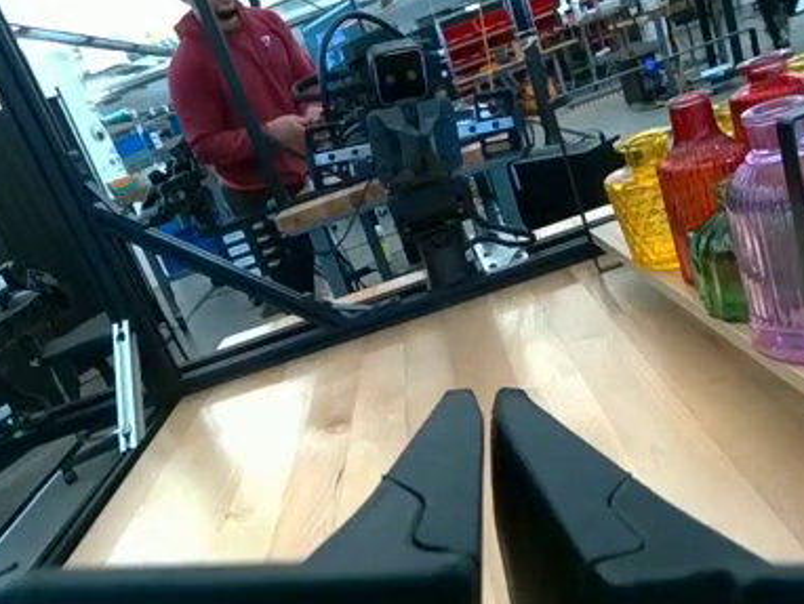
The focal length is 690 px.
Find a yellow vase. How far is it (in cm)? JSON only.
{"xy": [632, 184], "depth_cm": 52.4}
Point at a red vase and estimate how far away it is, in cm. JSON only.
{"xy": [701, 160], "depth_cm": 44.2}
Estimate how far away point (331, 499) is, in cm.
46.0
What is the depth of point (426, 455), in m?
0.080
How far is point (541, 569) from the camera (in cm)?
7.7
